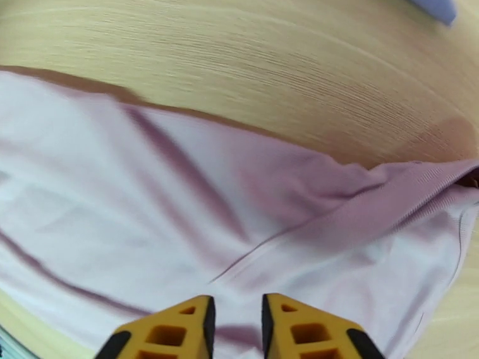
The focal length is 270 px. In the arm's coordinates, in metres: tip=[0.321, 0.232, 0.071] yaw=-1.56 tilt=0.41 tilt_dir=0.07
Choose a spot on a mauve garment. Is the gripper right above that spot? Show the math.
Mauve garment: at (116, 211)
Spot straight below the gripper: (241, 248)
Error right in the picture ≈ -0.079 m
Error up in the picture ≈ 0.022 m
Picture right, in the arm's axes = (cos(yaw), sin(yaw)) = (cos(-1.56), sin(-1.56)) = (0.011, -1.000)
Picture up, in the arm's axes = (-sin(yaw), cos(yaw)) = (1.000, 0.011)
Move = error right × picture right + error up × picture up = -0.079 × (0.011, -1.000) + 0.022 × (1.000, 0.011) = (0.021, 0.079) m
Target = tip + move = (0.321, 0.232) + (0.021, 0.079) = (0.342, 0.311) m
Length of the move = √(0.021² + 0.079²) = 0.082 m
Lined up (within 0.02 m)? 0.082 ≥ 0.02, so no
